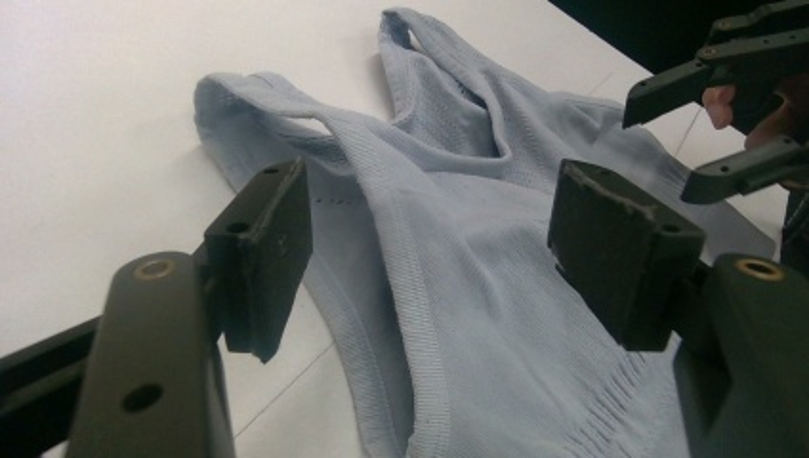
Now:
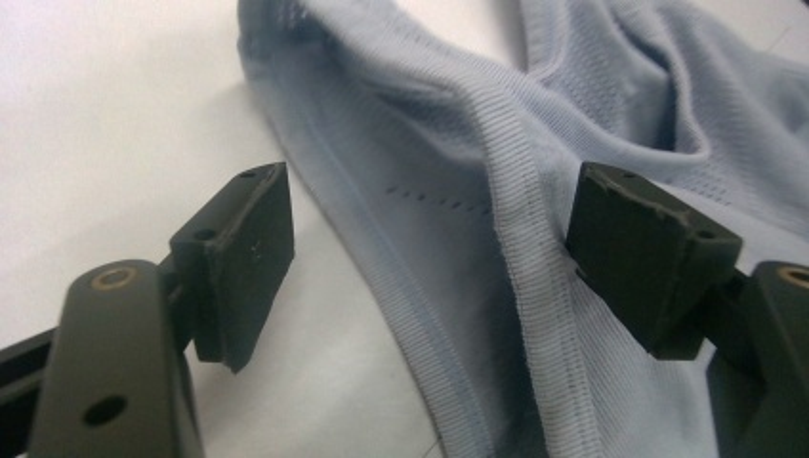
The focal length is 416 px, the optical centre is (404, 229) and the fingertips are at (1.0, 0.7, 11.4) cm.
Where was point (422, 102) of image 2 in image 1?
[319, 143]
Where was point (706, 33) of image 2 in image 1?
[509, 83]
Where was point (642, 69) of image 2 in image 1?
[469, 109]
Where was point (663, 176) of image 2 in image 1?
[492, 174]
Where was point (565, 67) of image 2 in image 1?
[422, 113]
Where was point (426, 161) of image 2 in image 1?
[323, 179]
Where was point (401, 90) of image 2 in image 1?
[304, 138]
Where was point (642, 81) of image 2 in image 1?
[470, 116]
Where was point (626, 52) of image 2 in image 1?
[458, 99]
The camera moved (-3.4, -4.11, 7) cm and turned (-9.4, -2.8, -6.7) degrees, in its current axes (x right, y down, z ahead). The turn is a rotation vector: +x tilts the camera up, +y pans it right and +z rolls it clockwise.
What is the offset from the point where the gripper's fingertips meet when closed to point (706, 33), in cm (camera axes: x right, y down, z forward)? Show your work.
In image 1: (509, 83)
Lens distortion: small
Without the rotation = (509, 83) rotated by (9.4, 2.8, 6.7) degrees = (562, 14)
Disparity in x = 562 - 706 = -144 px
Pixels from centre = 562 - 404 = 158 px
Depth = (focal length * move right - pixels from centre * move ahead) / disparity = (416 * (-3.4) - 158 * 7) / (-144) = (-1414.4 - 1106) / (-144) = -2520.4 / (-144) = 17.5 cm
Right of the camera ≈ 12.9 cm
Down from the camera ≈ -8.3 cm
From the fingertips = (right, down, depth) - fingertips = (12.9, -8.3, 17.5) - (1.0, 0.7, 11.4) = (11.9, -9.0, 6.1) cm
Is that point where the fingertips would close? no
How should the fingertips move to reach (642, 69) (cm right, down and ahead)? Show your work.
In image 1: (469, 109)
Lens distortion: small
Without the rotation = (469, 109) rotated by (9.4, 2.8, 6.7) degrees = (514, 40)
Disparity in x = 514 - 642 = -128 px
Pixels from centre = 514 - 404 = 110 px
Depth = (focal length * move right - pixels from centre * move ahead) / disparity = (416 * (-3.4) - 110 * 7) / (-128) = (-1414.4 - 770) / (-128) = -2184.4 / (-128) = 17.1 cm
Right of the camera = (x - centre x) * depth / focal length = (642 - 404) * 17.1 / 416 = 9.8 cm
Down from the camera = (y - centre y) * depth / focal length = (69 - 229) * 17.1 / 416 = -6.6 cm
From the fingertips = (right, down, depth) - fingertips = (9.8, -6.6, 17.1) - (1.0, 0.7, 11.4) = (8.8, -7.3, 5.7) cm
Is that point where the fingertips would close? no
